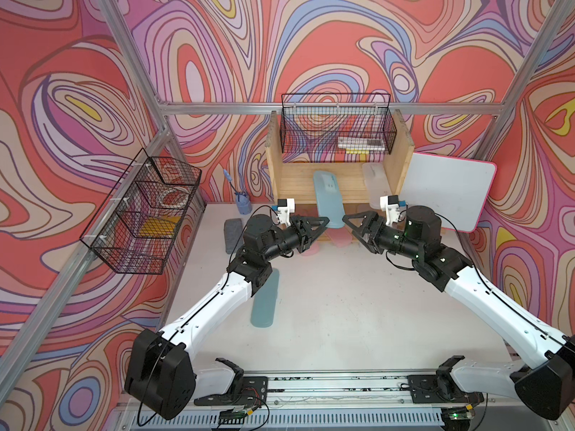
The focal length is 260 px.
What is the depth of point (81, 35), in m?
0.630
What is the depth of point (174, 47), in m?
0.784
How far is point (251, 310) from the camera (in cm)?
89.7
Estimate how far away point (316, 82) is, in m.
0.875
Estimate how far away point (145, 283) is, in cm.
86.9
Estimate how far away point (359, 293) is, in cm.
94.4
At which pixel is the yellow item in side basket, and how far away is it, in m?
(164, 226), 0.726 m
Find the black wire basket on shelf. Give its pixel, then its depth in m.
(337, 123), 0.982 m
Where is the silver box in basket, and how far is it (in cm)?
(352, 144), 83.3 cm
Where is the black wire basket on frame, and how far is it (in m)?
(133, 232), 0.751 m
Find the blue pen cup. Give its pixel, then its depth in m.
(244, 200), 1.127 m
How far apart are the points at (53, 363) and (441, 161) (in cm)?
124.9
